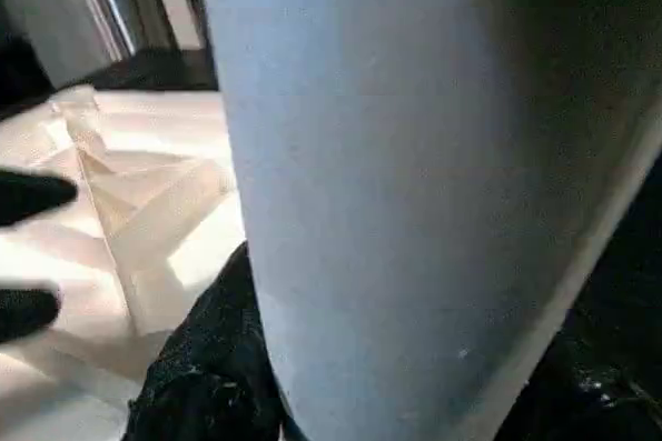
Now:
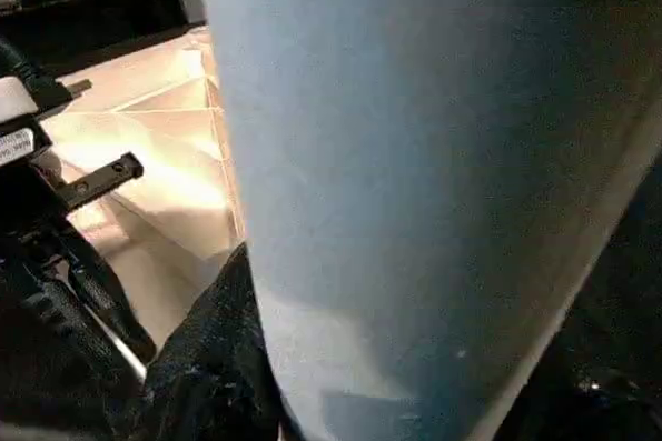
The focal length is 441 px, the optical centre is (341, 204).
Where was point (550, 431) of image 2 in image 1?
on the gripper
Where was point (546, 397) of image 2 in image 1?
on the gripper
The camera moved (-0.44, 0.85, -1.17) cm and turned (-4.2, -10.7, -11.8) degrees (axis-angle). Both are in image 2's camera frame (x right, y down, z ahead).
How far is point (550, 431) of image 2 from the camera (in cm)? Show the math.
Same point in image 1: it moves with the camera, so can't triangulate
Estimated depth ≈ 7.1 cm
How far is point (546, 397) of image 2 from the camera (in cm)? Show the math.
Same point in image 1: it moves with the camera, so can't triangulate
Estimated depth ≈ 7.1 cm
